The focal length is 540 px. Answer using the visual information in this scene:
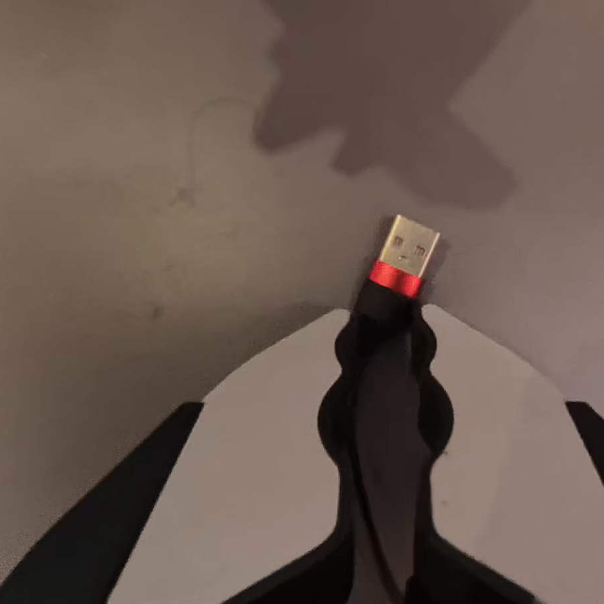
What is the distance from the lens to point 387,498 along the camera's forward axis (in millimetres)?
143

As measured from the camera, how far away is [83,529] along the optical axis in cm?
7.5

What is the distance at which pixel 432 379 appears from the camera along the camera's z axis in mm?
96

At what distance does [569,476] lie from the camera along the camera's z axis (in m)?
0.072

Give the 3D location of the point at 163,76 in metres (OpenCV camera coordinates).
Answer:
(-0.034, -0.058, 0.158)

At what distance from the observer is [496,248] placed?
0.139 m

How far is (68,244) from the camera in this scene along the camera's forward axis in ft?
0.533

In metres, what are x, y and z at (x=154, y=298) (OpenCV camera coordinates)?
(-0.038, 0.001, 0.157)

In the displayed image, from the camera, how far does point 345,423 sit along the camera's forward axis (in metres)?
0.147

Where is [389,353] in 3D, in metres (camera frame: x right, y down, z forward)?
(0.026, 0.015, 0.144)

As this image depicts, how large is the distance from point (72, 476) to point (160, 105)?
0.346 feet

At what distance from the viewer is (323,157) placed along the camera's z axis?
14.9cm

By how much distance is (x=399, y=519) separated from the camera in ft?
0.466
